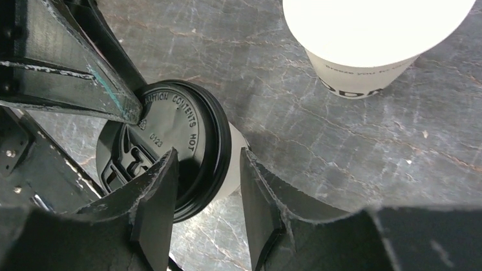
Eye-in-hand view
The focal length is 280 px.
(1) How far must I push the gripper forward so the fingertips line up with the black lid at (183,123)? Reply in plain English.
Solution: The forward offset of the black lid at (183,123) from the gripper's fingertips along the approach axis is 2.2 centimeters.
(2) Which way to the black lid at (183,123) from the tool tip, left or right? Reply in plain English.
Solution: For alignment with the black lid at (183,123), the direction of travel is left.
